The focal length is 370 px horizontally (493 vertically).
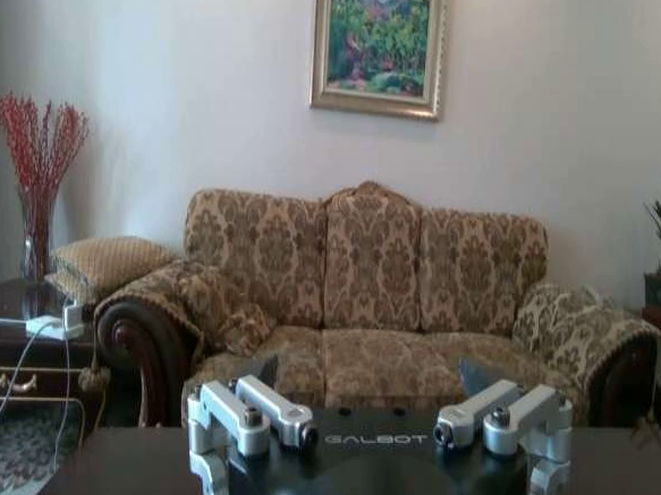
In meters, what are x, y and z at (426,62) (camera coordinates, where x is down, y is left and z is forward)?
(-0.855, -0.597, 2.231)

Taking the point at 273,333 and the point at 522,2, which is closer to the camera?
the point at 273,333

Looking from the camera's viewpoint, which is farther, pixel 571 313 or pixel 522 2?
pixel 522 2

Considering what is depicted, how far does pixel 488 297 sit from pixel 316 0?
161.6 centimetres

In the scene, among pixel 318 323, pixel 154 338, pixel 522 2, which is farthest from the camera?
pixel 522 2

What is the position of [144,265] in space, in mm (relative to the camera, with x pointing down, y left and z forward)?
(66, 913, 1847)

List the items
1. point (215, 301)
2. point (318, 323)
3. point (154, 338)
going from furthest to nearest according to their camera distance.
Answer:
point (318, 323), point (215, 301), point (154, 338)

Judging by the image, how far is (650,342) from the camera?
145.3cm

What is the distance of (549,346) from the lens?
5.630 ft

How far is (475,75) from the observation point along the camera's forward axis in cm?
226.5

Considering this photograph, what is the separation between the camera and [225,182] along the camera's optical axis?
223.7cm

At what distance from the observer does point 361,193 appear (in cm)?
214.0

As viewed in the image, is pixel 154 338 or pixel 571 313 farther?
pixel 571 313

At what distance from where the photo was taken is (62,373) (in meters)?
1.456

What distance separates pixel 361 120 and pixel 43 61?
182.3cm

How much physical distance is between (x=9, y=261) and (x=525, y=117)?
320.1 cm

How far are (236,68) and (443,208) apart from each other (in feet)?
4.487

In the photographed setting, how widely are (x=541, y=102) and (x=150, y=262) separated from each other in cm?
242.3

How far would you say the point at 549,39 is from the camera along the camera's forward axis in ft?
7.441

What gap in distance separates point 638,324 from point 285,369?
1456 mm

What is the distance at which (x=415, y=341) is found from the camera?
71.89 inches

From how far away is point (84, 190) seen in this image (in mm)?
2199

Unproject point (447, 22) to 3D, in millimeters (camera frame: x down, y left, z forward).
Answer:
(-1045, -723, 2223)
